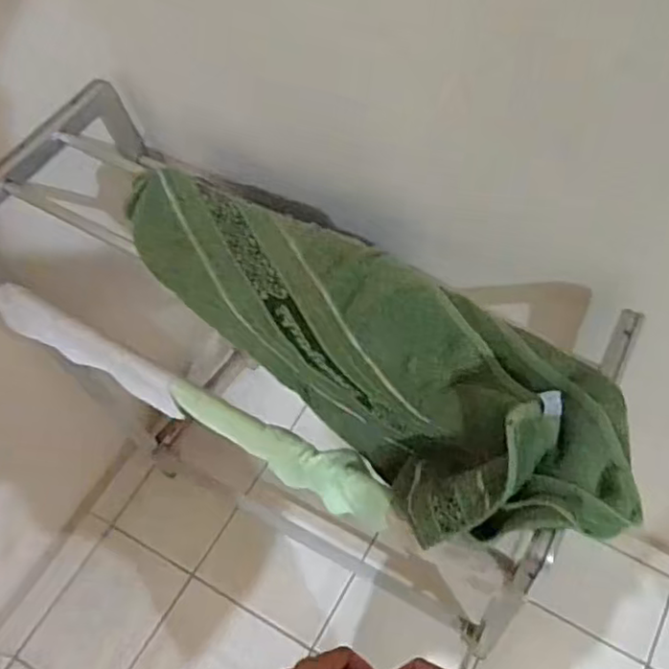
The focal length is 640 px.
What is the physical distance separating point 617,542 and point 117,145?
47.93 inches

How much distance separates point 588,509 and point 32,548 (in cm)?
113.5

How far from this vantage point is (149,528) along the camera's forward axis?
1445 mm

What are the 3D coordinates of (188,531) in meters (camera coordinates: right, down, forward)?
(-0.317, 0.438, 1.439)

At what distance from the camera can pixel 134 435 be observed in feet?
4.612

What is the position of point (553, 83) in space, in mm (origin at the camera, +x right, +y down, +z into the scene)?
(302, -341, 869)

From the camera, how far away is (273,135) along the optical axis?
0.997 metres

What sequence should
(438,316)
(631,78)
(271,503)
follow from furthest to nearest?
1. (271,503)
2. (631,78)
3. (438,316)

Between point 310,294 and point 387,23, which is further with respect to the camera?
point 387,23

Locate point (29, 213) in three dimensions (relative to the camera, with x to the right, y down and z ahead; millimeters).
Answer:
(-406, -161, 922)

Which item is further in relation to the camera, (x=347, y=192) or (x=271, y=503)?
(x=271, y=503)

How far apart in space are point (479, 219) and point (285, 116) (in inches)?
12.85

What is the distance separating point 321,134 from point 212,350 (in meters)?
0.644

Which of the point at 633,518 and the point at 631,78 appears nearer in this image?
the point at 633,518

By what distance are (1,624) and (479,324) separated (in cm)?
115.5

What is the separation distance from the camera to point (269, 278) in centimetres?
74.7

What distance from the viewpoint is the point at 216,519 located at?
4.742 ft

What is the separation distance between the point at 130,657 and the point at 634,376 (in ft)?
3.735

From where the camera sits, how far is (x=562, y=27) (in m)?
0.838

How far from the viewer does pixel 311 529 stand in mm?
1405

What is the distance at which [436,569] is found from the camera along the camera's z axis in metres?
1.309

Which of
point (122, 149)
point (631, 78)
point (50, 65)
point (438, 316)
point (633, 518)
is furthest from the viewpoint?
point (122, 149)

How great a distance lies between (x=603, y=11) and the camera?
0.816 meters
